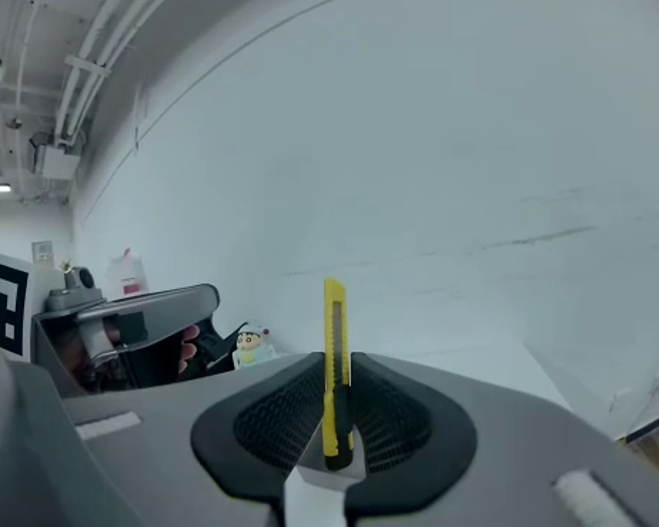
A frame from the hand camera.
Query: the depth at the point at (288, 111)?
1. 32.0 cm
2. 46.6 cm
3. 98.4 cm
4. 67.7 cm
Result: 4
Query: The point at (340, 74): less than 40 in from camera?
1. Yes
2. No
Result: 1
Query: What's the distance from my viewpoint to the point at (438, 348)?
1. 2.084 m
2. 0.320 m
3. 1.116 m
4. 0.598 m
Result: 4
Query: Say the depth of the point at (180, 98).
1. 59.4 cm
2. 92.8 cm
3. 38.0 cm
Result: 2
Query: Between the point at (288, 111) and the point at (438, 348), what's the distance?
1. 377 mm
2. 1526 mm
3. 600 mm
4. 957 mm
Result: 4
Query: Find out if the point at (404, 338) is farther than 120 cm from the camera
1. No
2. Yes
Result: 1
